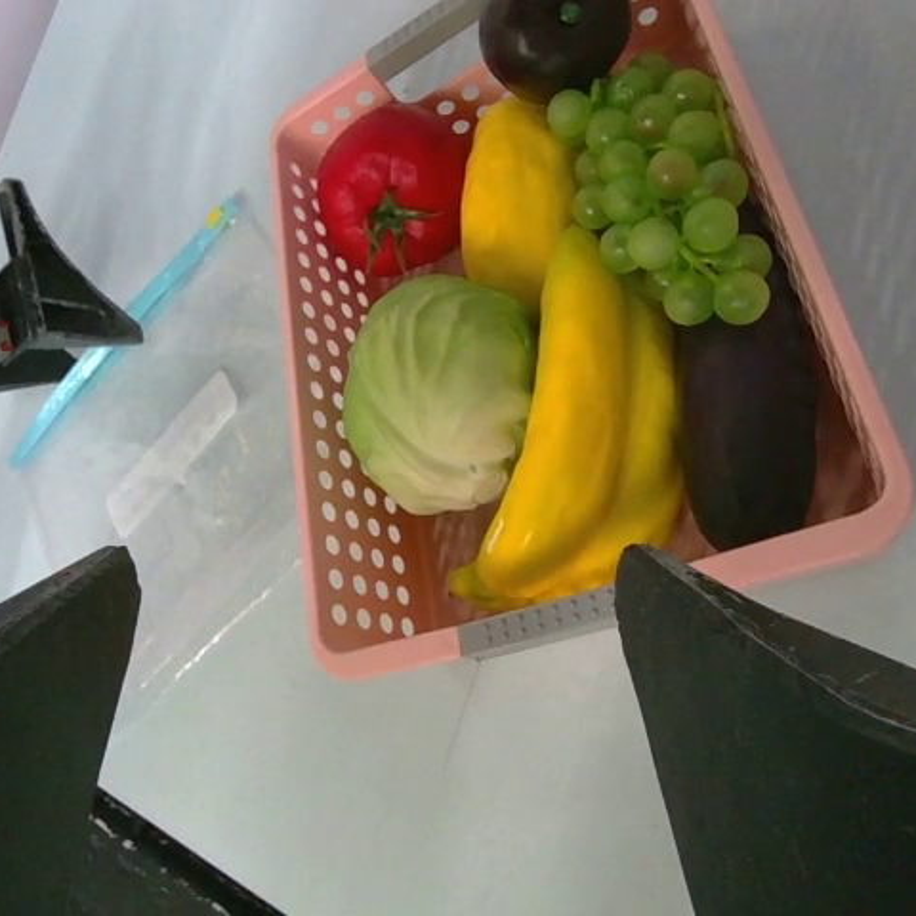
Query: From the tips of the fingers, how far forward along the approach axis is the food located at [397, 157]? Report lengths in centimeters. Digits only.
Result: 27.5
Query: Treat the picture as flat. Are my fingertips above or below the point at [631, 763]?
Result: above
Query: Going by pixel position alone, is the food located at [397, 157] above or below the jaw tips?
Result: above
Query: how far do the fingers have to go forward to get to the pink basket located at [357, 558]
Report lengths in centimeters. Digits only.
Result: 11.0
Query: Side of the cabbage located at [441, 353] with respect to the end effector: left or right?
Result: right
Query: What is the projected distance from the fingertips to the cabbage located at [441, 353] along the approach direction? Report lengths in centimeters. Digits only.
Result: 15.0
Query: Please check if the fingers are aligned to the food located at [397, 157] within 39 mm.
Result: no
